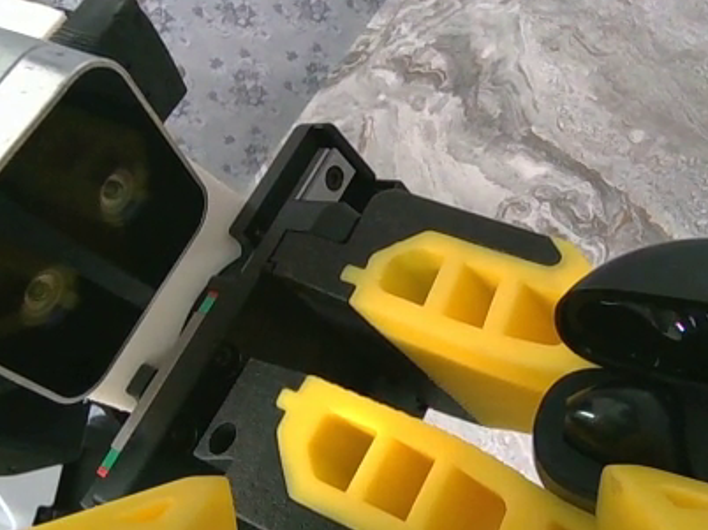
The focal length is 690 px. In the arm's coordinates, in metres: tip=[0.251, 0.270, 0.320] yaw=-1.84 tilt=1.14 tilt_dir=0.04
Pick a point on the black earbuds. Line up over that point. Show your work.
Black earbuds: at (617, 426)
Spot straight below the gripper: (470, 521)
Gap right in the image ≈ 0.025 m
Gap up in the image ≈ 0.009 m
Image right, in the arm's axes = (cos(yaw), sin(yaw)) = (cos(-1.84), sin(-1.84)) = (-0.266, -0.964)
Image up, in the arm's axes = (-sin(yaw), cos(yaw)) = (0.964, -0.266)
Move = gap right * image right + gap up * image up = 0.025 * (-0.266, -0.964) + 0.009 * (0.964, -0.266) = (0.002, -0.026) m
New position = tip + move = (0.251, 0.270) + (0.002, -0.026) = (0.253, 0.244) m
Length of the move = sqrt(0.002^2 + (-0.026)^2) = 0.026 m
Lined up before moving (within 0.02 m)? 0.026 >= 0.02, so no
